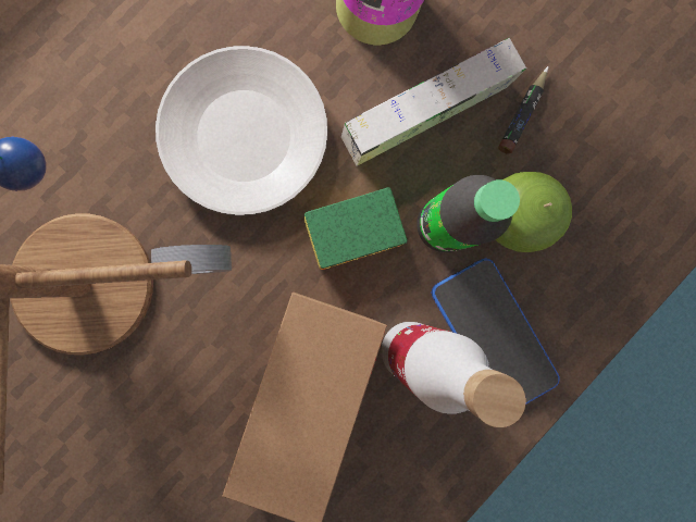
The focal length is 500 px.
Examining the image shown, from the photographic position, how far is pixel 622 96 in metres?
0.56

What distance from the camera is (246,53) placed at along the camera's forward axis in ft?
1.65

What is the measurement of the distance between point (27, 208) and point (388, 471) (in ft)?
1.50

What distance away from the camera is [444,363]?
35.3 cm

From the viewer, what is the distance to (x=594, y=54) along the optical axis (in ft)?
1.84

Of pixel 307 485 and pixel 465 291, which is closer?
pixel 307 485

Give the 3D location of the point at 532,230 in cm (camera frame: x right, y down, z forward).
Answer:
(16.7, -2.8, 47.4)

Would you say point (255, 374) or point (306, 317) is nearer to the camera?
point (306, 317)

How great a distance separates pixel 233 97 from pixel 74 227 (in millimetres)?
210

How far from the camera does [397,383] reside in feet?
1.71

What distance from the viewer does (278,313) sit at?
0.51 metres

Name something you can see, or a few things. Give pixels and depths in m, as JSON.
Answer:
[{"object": "bottle", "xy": [468, 213], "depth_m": 0.411}, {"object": "plate", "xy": [241, 129], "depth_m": 0.516}, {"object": "marker", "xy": [523, 114], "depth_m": 0.534}, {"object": "sponge", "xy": [355, 228], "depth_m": 0.489}]

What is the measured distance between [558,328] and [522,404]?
271 mm

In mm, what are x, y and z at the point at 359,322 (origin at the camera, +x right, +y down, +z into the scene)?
(9, 52, 425)

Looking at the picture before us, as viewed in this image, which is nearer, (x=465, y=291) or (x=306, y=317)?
(x=306, y=317)

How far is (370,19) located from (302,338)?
1.029 feet

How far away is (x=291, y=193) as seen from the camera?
0.50 m

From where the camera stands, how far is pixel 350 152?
523mm
